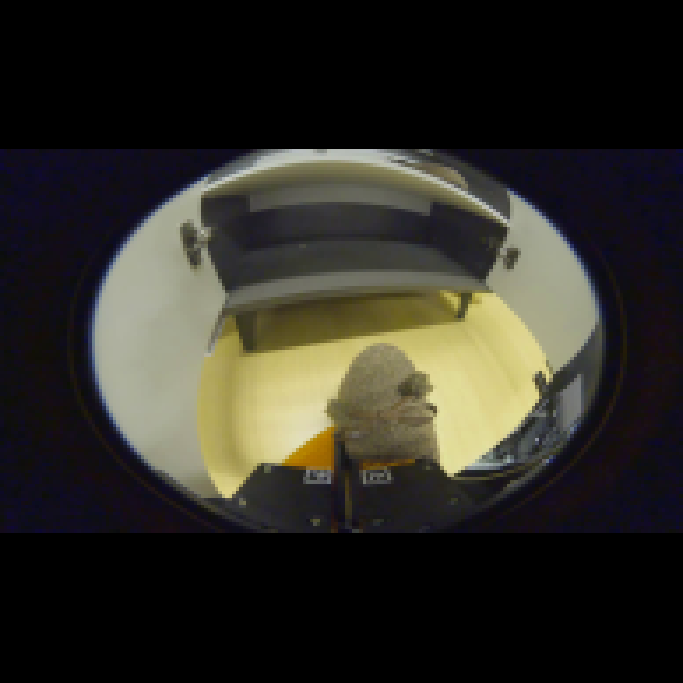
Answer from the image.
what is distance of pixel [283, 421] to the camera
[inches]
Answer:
I'd estimate 6.7 inches.
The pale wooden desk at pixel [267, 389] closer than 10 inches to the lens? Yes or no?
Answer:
Yes
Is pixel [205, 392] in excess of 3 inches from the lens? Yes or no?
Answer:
Yes
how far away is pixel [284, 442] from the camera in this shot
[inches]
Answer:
Its depth is about 6.0 inches.
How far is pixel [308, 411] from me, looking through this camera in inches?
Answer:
7.1 inches, roughly.
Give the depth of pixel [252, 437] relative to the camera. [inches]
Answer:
The depth is 6.0 inches.
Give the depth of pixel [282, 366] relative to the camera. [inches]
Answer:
8.5 inches from the camera.
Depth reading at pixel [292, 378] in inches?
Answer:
I'd say 8.1 inches.
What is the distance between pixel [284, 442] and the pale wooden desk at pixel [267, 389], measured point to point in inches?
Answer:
About 3.1 inches apart.
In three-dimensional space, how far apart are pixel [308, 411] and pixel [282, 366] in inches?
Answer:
It comes to 3.0 inches.
